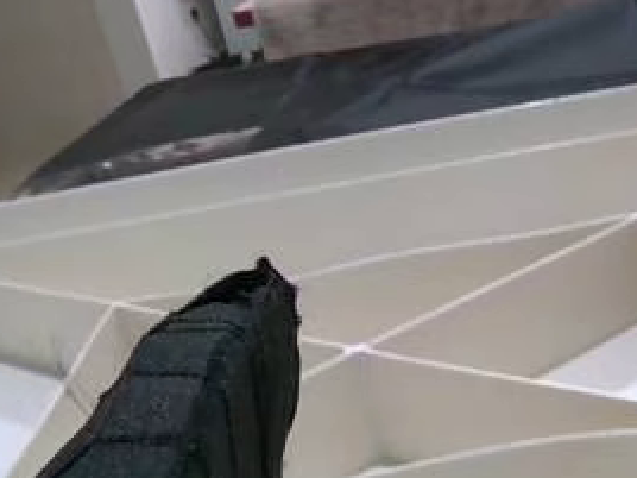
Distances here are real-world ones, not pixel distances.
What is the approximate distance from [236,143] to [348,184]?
0.213 metres

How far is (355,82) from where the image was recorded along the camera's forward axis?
2.096 ft

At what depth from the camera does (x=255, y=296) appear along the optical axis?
0.332 feet

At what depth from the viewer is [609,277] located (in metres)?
0.264

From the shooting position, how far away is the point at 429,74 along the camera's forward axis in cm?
56.7

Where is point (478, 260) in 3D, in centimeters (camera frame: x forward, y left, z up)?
(27.8, -4.7, -0.7)

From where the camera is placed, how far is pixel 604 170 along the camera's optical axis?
330mm

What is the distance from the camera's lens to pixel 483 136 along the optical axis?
0.383 meters

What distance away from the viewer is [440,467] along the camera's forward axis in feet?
0.573

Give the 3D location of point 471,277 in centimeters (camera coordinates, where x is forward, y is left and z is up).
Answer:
(27.9, -4.5, -1.1)

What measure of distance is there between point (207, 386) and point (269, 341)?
0.018m

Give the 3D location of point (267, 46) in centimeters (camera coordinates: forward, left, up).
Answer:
(105.1, 5.3, 20.7)

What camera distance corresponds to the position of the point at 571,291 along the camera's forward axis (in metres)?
0.260

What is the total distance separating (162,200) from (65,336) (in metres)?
0.090

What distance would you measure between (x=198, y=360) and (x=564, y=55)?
1.690ft

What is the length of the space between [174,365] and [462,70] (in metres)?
0.511

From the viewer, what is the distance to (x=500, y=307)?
0.829 feet

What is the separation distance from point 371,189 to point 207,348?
27.2cm
